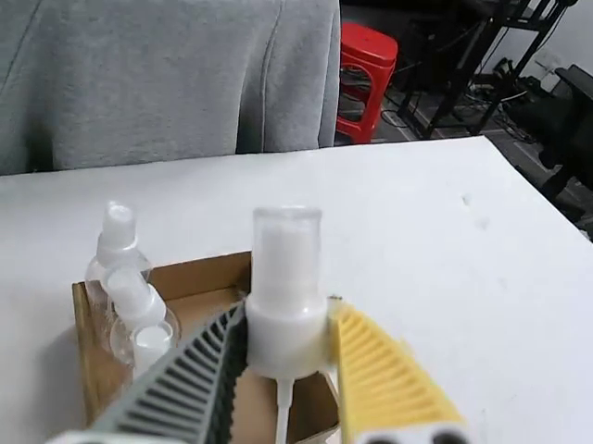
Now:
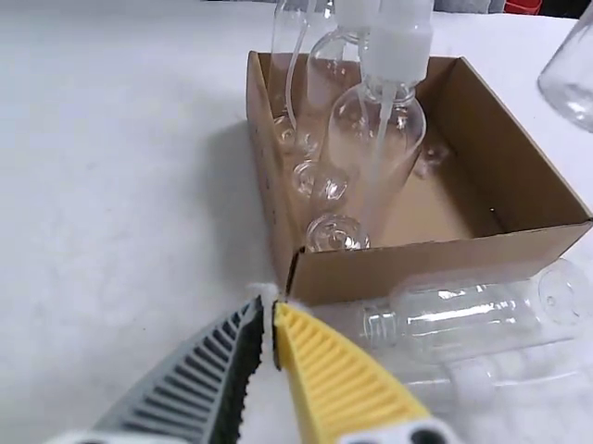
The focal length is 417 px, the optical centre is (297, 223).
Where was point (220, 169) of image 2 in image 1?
[51, 387]
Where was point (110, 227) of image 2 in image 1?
out of view
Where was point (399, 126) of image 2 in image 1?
hidden
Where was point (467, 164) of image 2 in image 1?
hidden
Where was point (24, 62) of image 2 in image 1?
out of view
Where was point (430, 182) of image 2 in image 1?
hidden
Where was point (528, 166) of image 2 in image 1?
hidden
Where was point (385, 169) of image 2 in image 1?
hidden
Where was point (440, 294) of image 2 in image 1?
out of view
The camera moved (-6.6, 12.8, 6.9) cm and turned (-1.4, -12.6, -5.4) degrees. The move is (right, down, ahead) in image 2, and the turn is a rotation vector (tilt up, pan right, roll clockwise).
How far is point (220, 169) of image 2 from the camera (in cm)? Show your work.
Same point in image 1: (51, 387)
Lens distortion: small
With the camera's turn undone = (51, 387) rotated by (1.4, 12.6, 5.4) degrees = (151, 343)
Parallax in y = 343 - 169 = 174 px
Pixels from centre = 343 - 223 = 120 px
Depth = (focal length * move down - pixels from centre * move ahead) / parallax = (417 * 12.8 - 120 * 6.9) / 174 = (5337.6 - 828) / 174 = 4509.6 / 174 = 25.9 cm
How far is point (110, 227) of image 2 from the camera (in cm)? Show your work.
Same point in image 1: out of view, so can't triangulate
Depth ~ 22.5 cm
